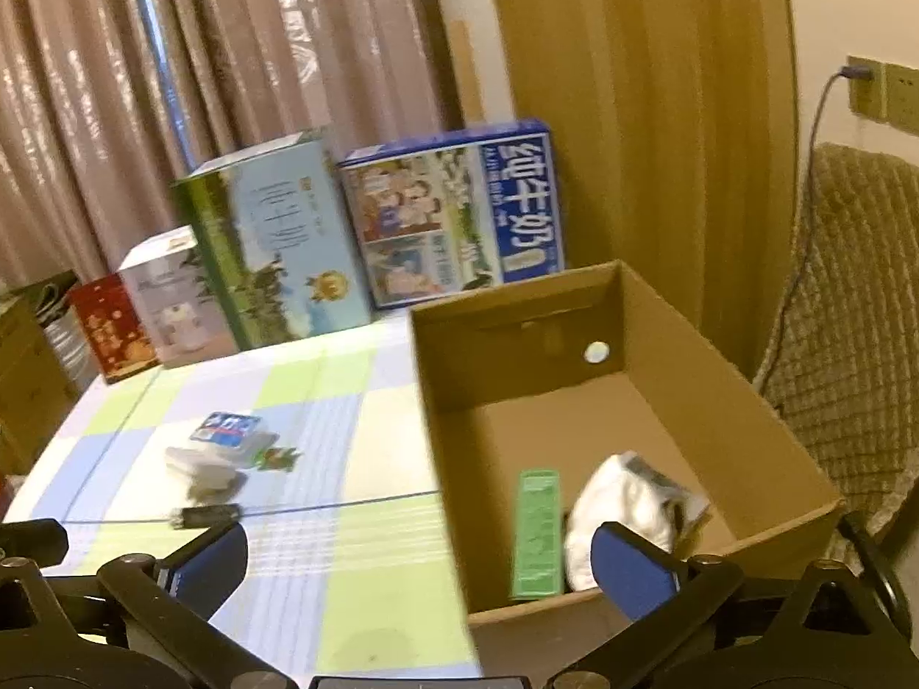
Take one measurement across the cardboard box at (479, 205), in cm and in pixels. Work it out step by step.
True size: about 27.1 cm
Endpoints: (356, 232), (556, 190)
Apparent size = sqrt((556 - 356)^2 + (232 - 190)^2) = 204 px
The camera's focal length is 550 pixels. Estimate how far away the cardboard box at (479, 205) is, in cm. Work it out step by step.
Distance from the camera = focal length * true size / apparent size = 550 * 27.1 / 204 = 73.1 cm
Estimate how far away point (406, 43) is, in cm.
129.5
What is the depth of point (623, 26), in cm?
61.7
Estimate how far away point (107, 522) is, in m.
0.536
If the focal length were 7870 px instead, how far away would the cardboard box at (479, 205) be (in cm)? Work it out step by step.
Distance from the camera = focal length * true size / apparent size = 7870 * 27.1 / 204 = 1045.5 cm
